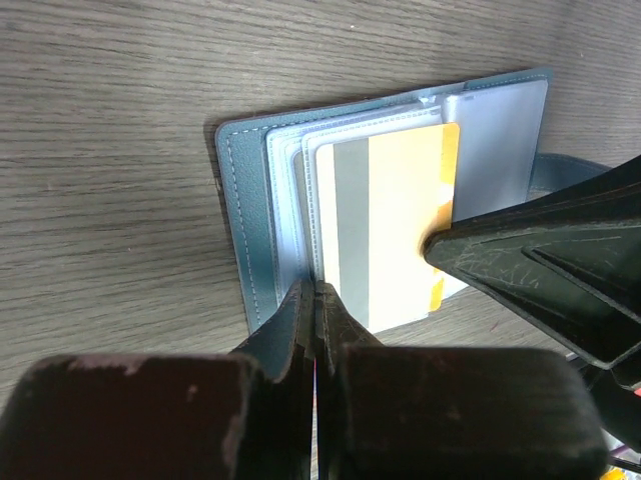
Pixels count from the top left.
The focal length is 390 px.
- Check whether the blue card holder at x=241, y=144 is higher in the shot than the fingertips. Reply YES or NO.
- YES.
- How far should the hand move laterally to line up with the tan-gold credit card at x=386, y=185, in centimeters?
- Estimate: 2.7 centimeters to the right.
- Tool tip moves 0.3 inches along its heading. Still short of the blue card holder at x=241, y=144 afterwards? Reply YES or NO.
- YES
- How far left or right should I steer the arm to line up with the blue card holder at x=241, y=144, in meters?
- For the blue card holder at x=241, y=144: 0.021 meters to the left.
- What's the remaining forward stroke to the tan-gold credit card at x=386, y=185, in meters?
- 0.026 meters.
